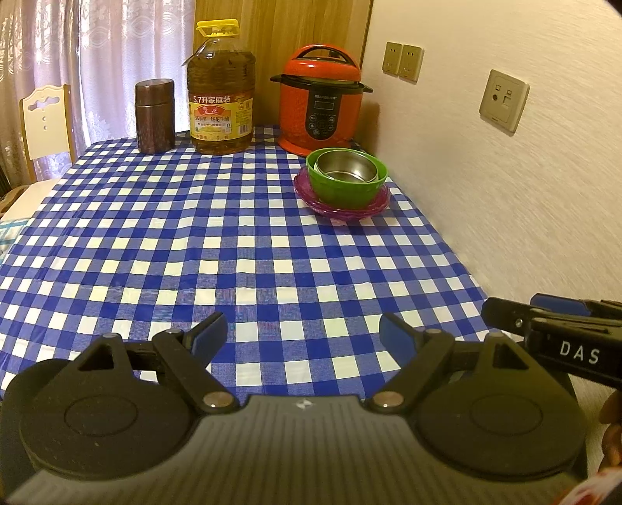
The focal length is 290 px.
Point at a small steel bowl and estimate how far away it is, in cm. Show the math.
Pixel: (342, 165)
Edge pixels: (316, 162), (376, 168)
Size in pixels = sqrt((376 - 316)^2 + (168 - 162)^2) = 60 px
Physical size ≈ 11.4 cm
Distance = focal length * physical size / size in pixels = 290 * 11.4 / 60 = 55.1 cm
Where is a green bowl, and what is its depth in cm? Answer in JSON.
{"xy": [338, 193], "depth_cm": 47.0}
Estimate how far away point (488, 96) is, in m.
0.361
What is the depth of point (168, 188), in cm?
56.1
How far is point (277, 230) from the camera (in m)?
0.490
